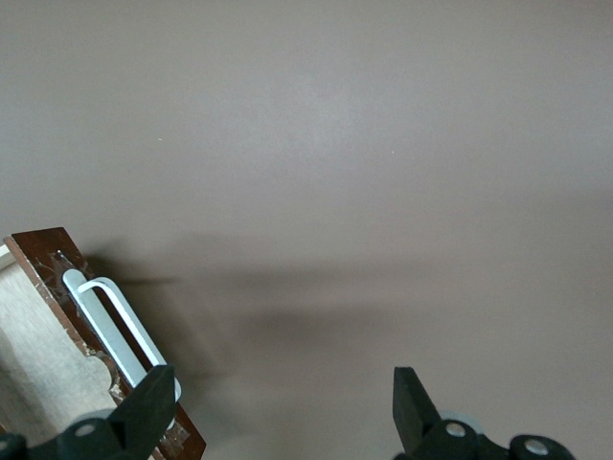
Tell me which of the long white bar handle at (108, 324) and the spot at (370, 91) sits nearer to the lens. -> long white bar handle at (108, 324)
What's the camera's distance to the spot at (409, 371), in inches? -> 5.6
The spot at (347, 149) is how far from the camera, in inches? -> 21.2
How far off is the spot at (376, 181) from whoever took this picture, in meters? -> 0.547
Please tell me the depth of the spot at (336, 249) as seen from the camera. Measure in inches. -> 22.2
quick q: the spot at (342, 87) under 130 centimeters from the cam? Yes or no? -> yes
